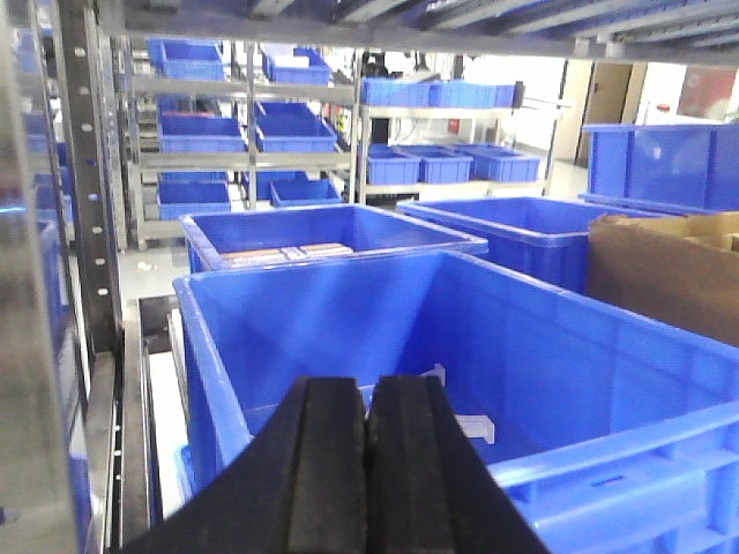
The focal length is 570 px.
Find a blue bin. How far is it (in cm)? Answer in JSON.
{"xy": [367, 230], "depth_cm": 101.7}
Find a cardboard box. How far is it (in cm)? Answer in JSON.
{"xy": [667, 270], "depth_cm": 59.6}
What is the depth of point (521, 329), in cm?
52.1
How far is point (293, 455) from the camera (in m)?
0.088
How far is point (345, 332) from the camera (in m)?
0.643
